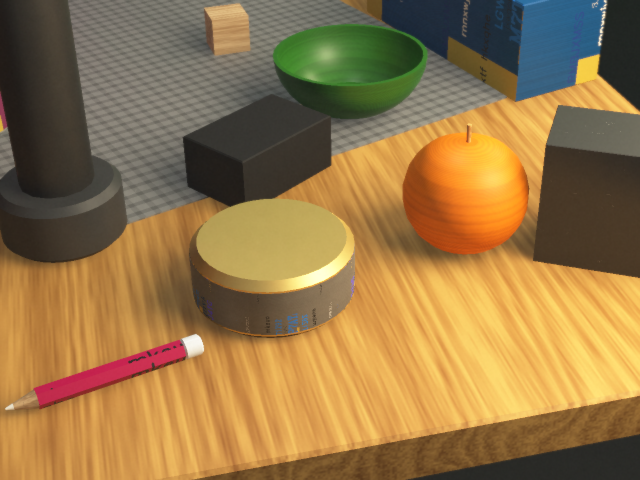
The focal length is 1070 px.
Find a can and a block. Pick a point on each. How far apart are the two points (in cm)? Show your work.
Can: at (272, 267), depth ≈ 52.3 cm
Block: at (227, 29), depth ≈ 81.9 cm
Offset in the image plane ≈ 18.2 cm
Depth offset = 81.9 - 52.3 = 29.6 cm
Total distance = √(offset in the image plane² + depth offset²) = √(18.2² + 29.6²) = 34.7 cm
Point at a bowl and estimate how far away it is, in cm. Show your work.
Location: (350, 65)
Edges: (276, 71), (423, 71)
Size in pixels = 423 - 276 = 147 px
Real size ≈ 9.8 cm
Distance = focal length · real size / size in pixels = 1070 · 9.8 / 147 = 71.3 cm
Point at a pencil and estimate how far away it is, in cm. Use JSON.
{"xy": [110, 374], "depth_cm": 49.9}
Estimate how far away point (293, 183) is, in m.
0.653
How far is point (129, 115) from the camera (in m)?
0.743
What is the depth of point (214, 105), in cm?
75.4
